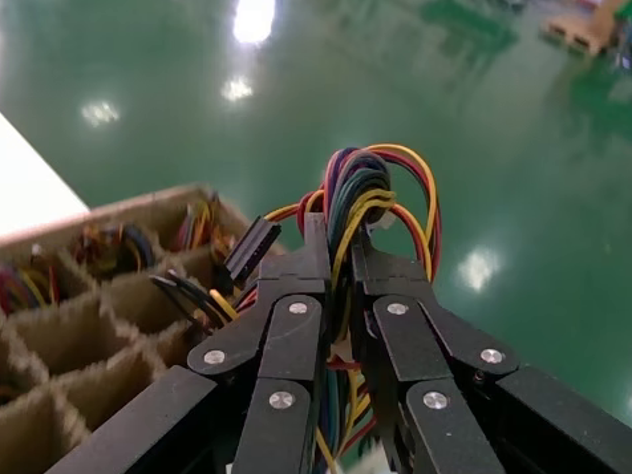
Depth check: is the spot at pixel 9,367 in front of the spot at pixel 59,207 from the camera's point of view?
Yes
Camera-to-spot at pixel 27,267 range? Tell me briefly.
Its depth is about 58.5 centimetres.
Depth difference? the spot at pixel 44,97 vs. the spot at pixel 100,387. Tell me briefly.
Roughly 208.1 centimetres.
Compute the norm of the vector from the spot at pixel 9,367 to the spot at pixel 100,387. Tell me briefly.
It's about 8.0 centimetres.
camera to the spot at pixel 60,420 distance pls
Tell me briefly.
Estimated at 46.9 centimetres.
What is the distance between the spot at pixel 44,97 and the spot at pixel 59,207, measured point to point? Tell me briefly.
Roughly 183.9 centimetres in a straight line.
